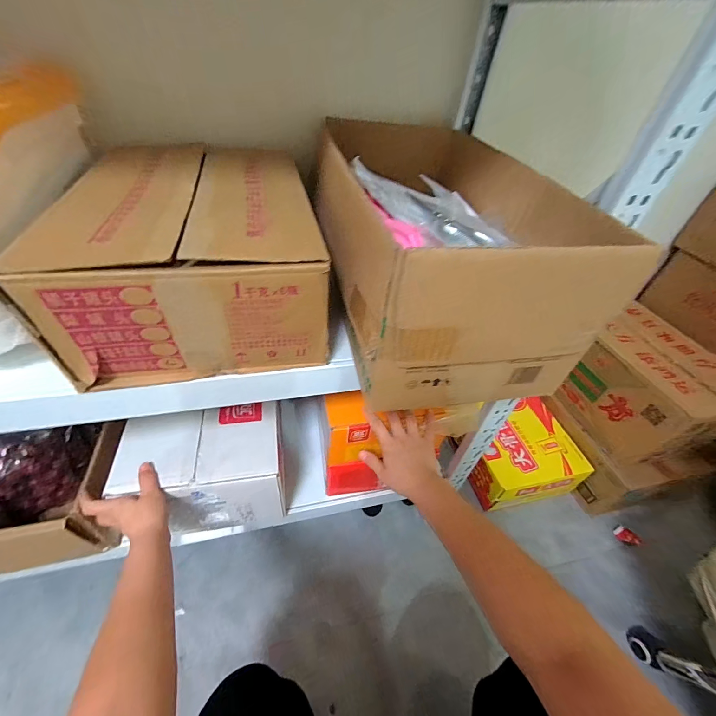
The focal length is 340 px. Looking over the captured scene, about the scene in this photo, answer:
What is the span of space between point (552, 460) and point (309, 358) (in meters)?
0.881

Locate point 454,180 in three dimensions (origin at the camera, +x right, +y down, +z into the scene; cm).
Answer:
(17.6, -32.2, 60.9)

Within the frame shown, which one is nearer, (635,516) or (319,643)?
(319,643)

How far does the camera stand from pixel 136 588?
369 millimetres

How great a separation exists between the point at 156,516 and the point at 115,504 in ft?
0.215

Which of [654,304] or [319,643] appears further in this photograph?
[654,304]

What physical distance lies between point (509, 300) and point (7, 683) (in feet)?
3.772

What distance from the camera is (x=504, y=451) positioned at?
0.970m

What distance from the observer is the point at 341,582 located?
0.834 m

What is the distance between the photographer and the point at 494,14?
1.737ft

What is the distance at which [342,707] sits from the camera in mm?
689

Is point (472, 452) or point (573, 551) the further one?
point (573, 551)

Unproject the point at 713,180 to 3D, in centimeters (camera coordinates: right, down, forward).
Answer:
(99.7, -49.8, 94.1)

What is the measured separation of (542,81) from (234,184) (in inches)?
17.05

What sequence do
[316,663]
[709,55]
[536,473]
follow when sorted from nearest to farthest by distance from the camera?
[709,55] → [316,663] → [536,473]

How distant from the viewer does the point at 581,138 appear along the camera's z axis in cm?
40.8

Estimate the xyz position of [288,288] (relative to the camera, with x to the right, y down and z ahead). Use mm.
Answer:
(-66, -66, 317)

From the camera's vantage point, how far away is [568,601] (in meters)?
0.316

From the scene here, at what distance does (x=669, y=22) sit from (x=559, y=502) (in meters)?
1.053

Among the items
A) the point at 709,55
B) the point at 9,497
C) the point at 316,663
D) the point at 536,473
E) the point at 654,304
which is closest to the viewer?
the point at 709,55

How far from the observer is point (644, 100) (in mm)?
326

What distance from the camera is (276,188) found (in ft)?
1.411

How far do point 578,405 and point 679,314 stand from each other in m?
0.420
